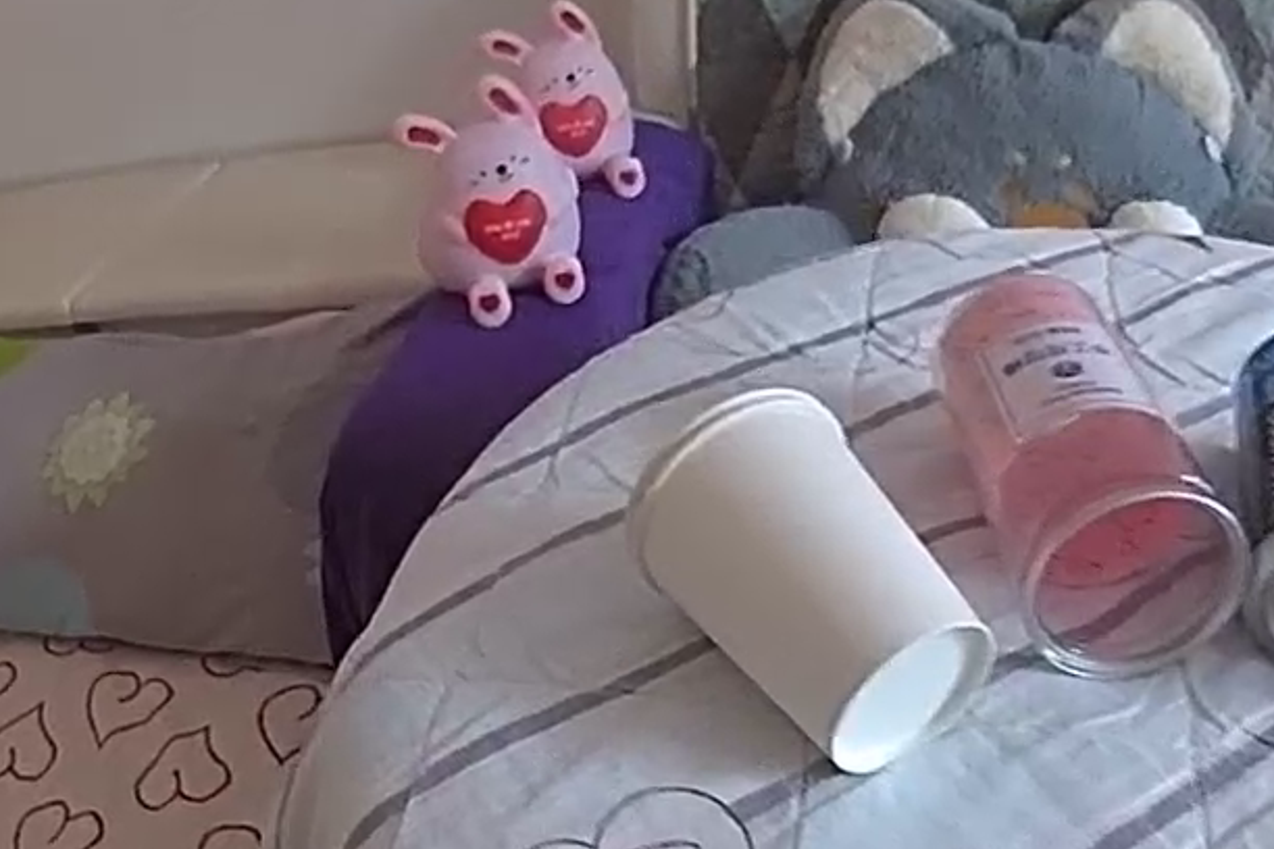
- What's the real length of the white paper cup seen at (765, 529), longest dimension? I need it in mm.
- Best guess, 105 mm.
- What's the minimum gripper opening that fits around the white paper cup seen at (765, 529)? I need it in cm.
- I'd put it at 6.0 cm.
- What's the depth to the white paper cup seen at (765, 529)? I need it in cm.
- 33.5 cm from the camera.
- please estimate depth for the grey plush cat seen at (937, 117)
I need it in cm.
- The grey plush cat seen at (937, 117) sits about 99.7 cm away.
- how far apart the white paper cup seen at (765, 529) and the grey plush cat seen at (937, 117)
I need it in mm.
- Just about 788 mm.
